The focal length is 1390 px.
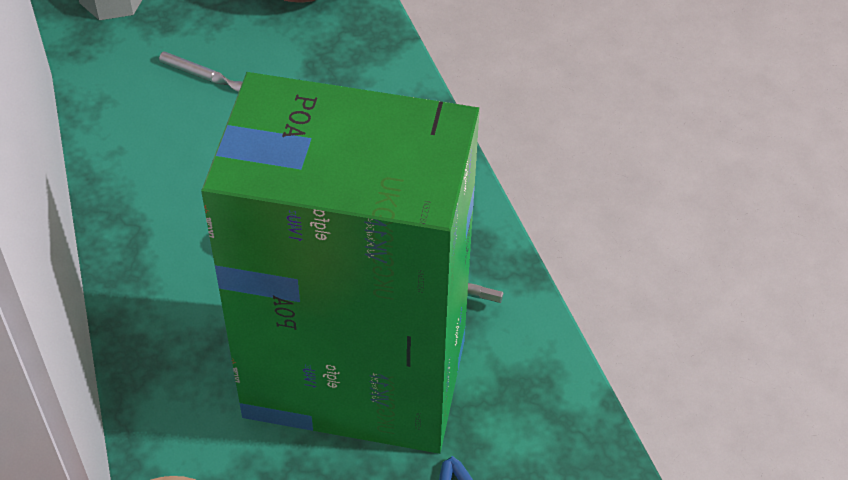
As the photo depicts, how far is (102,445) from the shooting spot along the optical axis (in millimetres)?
586

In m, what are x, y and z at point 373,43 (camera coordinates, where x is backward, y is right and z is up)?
(-0.751, -0.027, 0.106)

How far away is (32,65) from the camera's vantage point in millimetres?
625

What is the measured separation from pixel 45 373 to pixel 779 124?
1.66 m

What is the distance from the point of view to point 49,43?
748mm

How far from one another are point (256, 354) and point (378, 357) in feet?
0.17

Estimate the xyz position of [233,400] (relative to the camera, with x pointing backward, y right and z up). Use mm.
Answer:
(-615, -84, -71)

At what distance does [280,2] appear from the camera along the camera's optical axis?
77.0cm

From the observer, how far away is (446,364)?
0.55m

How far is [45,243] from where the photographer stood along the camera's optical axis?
52.0 centimetres

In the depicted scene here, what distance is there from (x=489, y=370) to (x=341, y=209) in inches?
6.82

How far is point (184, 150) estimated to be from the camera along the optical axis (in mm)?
703

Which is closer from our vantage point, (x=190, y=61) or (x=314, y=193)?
(x=314, y=193)

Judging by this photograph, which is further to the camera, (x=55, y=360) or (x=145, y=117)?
(x=145, y=117)

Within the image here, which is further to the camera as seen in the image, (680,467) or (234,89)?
(680,467)

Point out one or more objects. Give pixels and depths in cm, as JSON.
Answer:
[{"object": "box", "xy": [344, 256], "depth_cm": 49.8}]

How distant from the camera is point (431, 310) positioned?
515mm

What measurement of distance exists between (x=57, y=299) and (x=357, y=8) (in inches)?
12.01
